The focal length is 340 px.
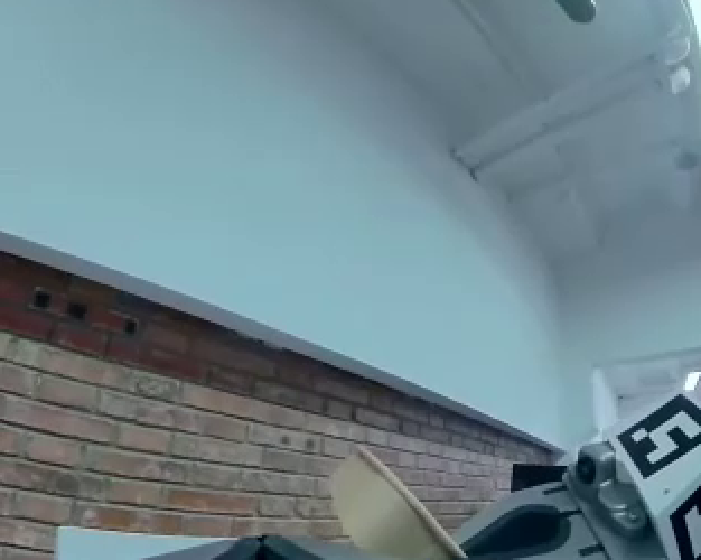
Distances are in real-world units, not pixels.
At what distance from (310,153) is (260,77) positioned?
29.7 cm

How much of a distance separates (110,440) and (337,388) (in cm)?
66.3

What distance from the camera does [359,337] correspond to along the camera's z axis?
3.107ft

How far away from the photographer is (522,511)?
0.193 meters

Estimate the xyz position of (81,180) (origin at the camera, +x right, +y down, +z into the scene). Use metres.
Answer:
(-0.489, -0.226, 0.532)

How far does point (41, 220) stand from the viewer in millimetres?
452

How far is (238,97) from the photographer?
92.7 centimetres

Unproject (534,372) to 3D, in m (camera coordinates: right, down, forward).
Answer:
(1.193, 0.527, 2.107)

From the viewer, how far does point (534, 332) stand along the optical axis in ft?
7.513

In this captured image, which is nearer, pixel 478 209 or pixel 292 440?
pixel 292 440

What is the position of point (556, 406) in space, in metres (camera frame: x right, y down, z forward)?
(1.641, 0.867, 2.459)

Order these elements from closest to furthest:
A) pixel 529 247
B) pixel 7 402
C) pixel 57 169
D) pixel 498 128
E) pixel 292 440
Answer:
1. pixel 7 402
2. pixel 57 169
3. pixel 292 440
4. pixel 498 128
5. pixel 529 247

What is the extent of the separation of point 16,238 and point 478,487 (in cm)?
199.1

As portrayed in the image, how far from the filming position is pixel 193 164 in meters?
0.736

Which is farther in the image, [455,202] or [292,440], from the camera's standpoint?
[455,202]

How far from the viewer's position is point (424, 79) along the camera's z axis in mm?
2071

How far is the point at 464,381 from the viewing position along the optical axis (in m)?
1.343

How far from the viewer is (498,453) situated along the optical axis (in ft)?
5.801

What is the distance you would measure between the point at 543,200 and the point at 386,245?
7.608 feet

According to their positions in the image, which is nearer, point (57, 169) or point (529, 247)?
point (57, 169)

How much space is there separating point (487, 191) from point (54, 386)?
8.170ft

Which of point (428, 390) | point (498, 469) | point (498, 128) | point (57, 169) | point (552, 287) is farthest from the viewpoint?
point (552, 287)

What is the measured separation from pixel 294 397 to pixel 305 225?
1.543ft
